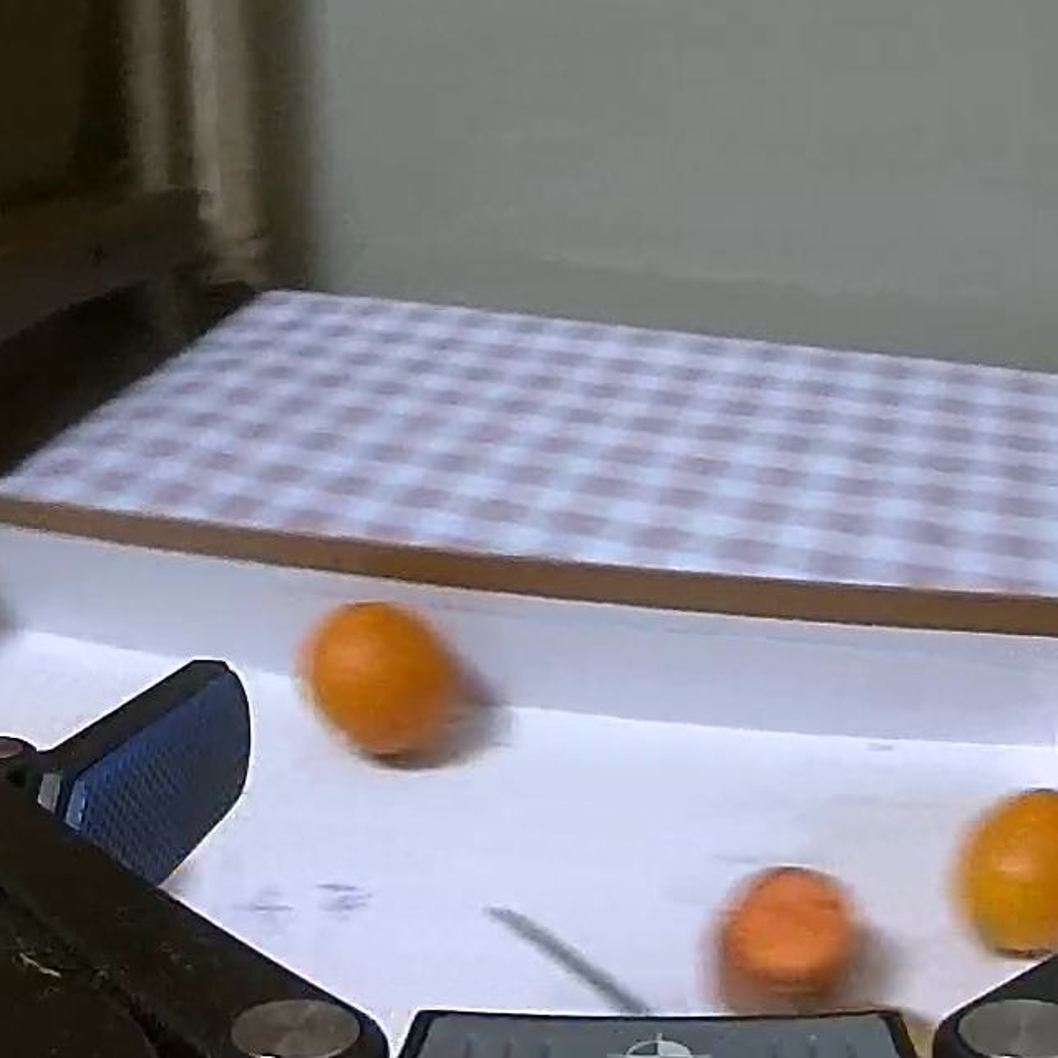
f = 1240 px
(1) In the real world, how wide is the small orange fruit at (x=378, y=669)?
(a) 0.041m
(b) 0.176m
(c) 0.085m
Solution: a
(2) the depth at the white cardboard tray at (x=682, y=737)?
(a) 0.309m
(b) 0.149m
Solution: a
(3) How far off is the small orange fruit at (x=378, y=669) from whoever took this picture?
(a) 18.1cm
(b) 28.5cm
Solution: b
